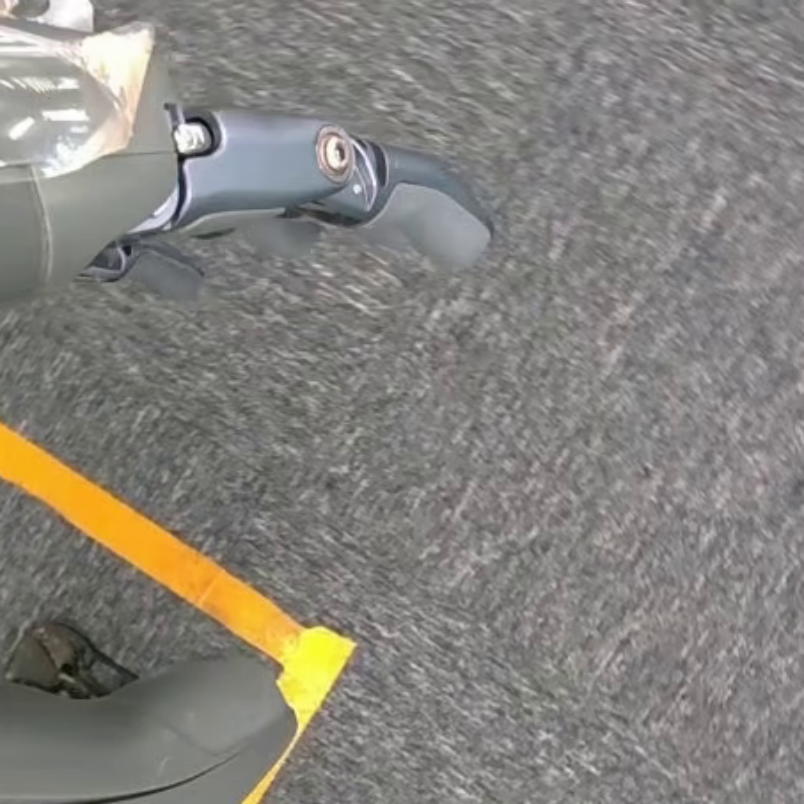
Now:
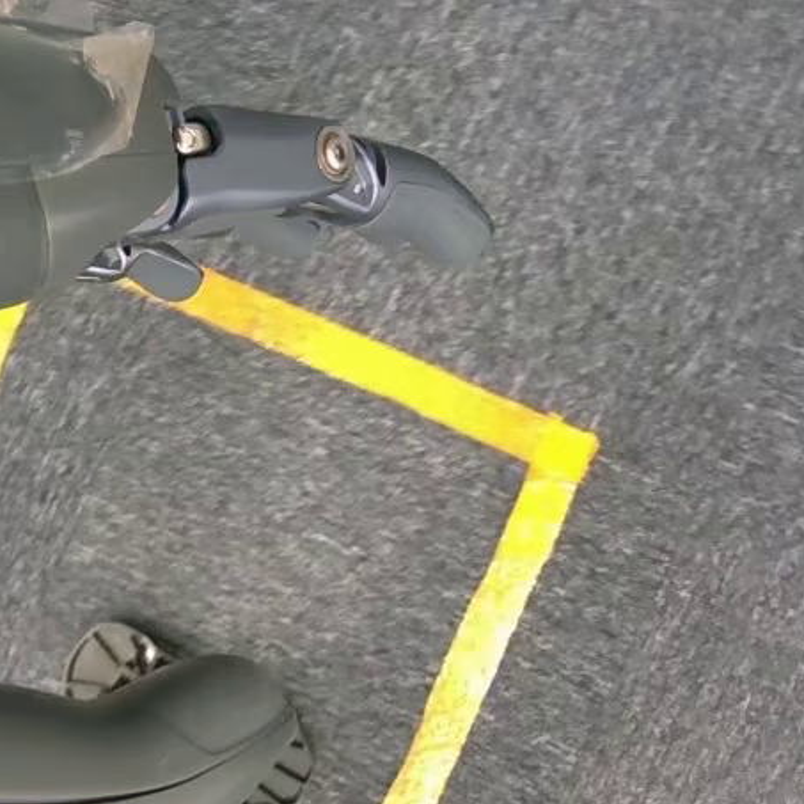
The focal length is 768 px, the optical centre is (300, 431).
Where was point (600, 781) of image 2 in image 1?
out of view
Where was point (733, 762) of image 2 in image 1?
out of view
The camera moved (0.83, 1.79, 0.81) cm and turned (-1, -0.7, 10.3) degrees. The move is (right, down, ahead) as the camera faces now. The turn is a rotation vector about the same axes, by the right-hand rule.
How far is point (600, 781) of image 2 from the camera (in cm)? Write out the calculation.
Same point in image 1: out of view, so can't triangulate
Estimated depth ≈ 63.1 cm
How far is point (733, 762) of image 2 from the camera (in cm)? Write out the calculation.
Same point in image 1: out of view, so can't triangulate
Estimated depth ≈ 62.6 cm
